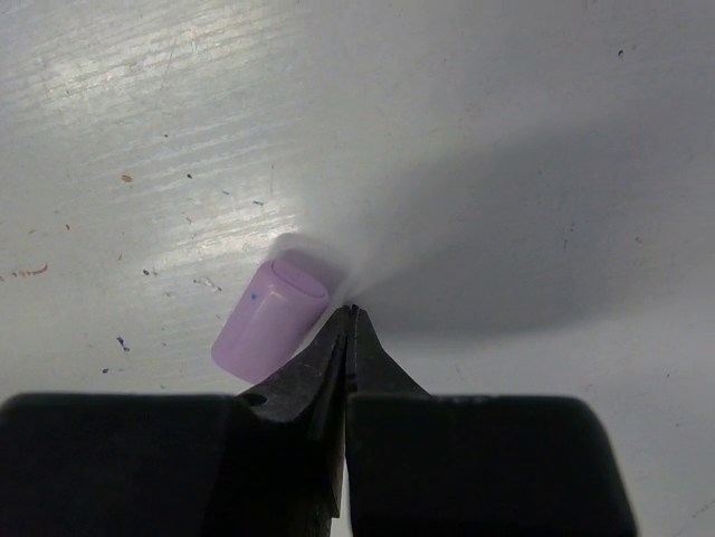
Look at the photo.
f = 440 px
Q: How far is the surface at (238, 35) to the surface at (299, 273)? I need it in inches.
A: 2.7
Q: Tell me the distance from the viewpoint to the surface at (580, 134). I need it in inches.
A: 4.8
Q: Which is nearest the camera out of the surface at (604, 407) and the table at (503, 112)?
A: table at (503, 112)
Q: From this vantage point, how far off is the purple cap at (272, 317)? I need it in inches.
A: 5.3
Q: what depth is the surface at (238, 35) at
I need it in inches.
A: 4.5
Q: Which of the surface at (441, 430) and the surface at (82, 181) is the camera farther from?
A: surface at (82, 181)
